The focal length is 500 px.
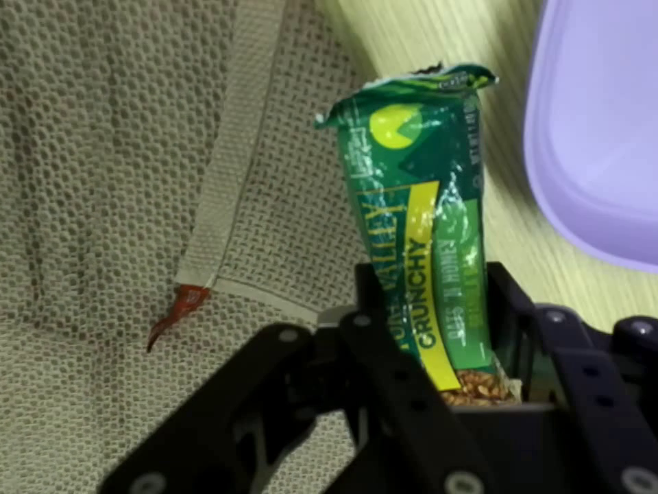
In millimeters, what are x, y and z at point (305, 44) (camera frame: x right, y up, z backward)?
(-9, 76, -187)

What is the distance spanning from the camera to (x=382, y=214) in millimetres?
140

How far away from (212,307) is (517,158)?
159 millimetres

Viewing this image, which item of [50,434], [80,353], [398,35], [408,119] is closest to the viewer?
[408,119]

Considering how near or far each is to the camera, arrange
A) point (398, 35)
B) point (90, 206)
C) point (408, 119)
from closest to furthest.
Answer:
point (408, 119) < point (398, 35) < point (90, 206)

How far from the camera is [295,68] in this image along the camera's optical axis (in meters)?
0.192

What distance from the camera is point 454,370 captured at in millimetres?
156

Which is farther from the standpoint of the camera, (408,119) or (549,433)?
(408,119)

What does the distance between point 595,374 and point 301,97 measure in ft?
0.479

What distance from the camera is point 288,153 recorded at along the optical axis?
211 millimetres

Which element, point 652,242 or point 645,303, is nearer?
point 652,242

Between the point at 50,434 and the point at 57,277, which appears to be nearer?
the point at 57,277

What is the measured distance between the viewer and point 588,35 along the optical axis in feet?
0.653

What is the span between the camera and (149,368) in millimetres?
262

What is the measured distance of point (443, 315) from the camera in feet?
0.492

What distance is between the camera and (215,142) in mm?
212

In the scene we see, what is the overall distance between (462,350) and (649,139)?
0.139 meters

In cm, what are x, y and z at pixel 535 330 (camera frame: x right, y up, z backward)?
(5.0, -2.0, -12.0)

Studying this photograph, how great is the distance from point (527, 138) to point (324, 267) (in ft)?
0.336

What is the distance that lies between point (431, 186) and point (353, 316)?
0.134ft

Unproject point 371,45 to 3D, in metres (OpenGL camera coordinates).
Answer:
(0.018, 0.083, -0.206)

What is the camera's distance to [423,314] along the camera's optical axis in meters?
0.151

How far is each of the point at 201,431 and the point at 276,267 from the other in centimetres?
14.7
